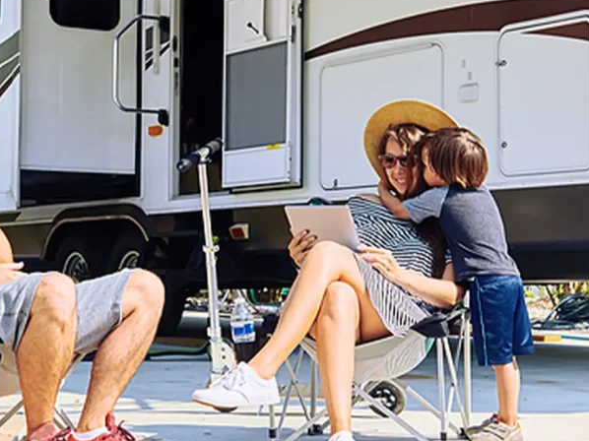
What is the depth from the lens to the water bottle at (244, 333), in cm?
417.6
